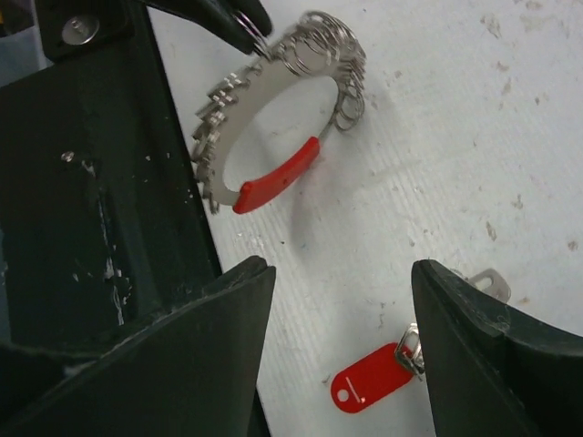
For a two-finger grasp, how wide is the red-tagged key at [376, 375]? 2.2 cm.
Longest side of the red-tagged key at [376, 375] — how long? 4.0 cm.
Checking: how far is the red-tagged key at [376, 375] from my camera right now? 21.1 cm.
